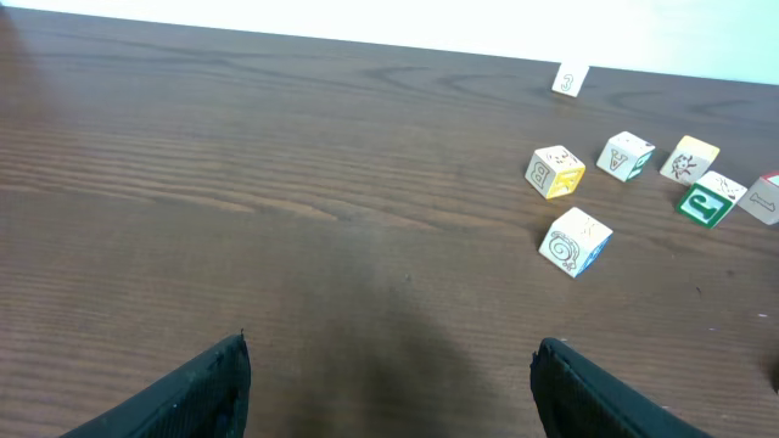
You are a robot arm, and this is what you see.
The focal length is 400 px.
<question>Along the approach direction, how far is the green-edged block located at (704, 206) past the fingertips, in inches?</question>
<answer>8.5 in</answer>
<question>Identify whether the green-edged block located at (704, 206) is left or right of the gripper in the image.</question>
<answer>right</answer>
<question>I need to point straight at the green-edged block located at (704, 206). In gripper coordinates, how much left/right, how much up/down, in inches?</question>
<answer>right: 9.8 in, down: 2.2 in</answer>
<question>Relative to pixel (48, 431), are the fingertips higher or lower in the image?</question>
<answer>higher</answer>
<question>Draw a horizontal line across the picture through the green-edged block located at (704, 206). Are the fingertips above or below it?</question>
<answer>below</answer>
